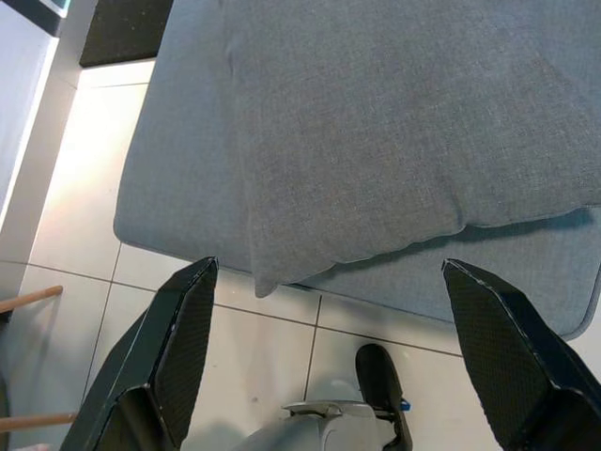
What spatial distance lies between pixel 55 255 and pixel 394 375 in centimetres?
100.1

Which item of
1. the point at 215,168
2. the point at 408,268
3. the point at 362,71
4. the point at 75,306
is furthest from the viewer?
the point at 75,306

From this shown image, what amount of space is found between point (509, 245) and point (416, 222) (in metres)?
0.118

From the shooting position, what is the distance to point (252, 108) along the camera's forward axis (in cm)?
28.1

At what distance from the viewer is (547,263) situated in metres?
0.284

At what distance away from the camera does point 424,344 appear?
0.663 meters

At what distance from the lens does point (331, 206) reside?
0.244 metres

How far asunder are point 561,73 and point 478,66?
0.139 feet

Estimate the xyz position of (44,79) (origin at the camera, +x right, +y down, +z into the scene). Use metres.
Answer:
(-0.806, -0.453, 1.181)

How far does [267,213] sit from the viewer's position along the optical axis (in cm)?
26.5

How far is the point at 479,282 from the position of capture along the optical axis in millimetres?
95

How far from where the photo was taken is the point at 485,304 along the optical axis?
0.090 m

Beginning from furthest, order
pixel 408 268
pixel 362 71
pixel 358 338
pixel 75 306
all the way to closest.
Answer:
pixel 75 306 > pixel 358 338 > pixel 408 268 > pixel 362 71

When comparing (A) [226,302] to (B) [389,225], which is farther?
(A) [226,302]

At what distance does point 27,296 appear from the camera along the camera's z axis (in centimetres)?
103.4

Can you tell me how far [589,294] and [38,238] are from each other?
135.7 centimetres

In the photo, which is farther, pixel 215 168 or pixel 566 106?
pixel 215 168

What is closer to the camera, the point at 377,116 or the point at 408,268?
the point at 377,116

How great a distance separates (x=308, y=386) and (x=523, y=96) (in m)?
0.667

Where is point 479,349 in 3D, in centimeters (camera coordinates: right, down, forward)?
(4.4, 3.1, 9.3)

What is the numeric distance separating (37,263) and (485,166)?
4.284 ft

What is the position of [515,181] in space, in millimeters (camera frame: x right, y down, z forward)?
(116, -23, 205)

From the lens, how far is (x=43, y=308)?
1.087 metres
